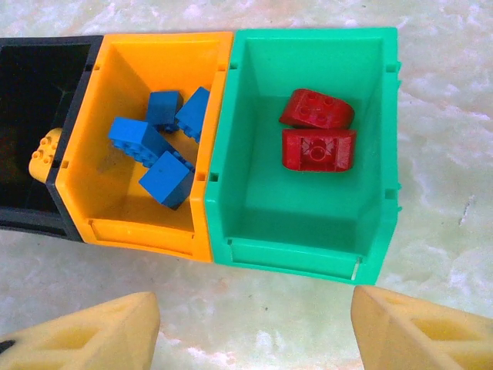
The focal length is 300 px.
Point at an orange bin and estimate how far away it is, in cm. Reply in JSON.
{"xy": [127, 232], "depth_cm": 24.6}
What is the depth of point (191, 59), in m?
0.263
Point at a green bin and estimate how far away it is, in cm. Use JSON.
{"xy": [296, 250], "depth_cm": 21.4}
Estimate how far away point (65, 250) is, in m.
0.301
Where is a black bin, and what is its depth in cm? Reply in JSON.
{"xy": [46, 43], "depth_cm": 27.6}
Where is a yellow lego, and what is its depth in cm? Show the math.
Location: (45, 150)
Endpoints: (35, 179), (52, 129)
Span in the image = √((52 - 35)² + (179 - 129)²) = 53 px
Physical span ≈ 5.6 cm
Distance from the camera = focal length × physical span / span in the image = 300 × 5.6 / 53 = 31.7 cm
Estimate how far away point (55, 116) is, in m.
0.349
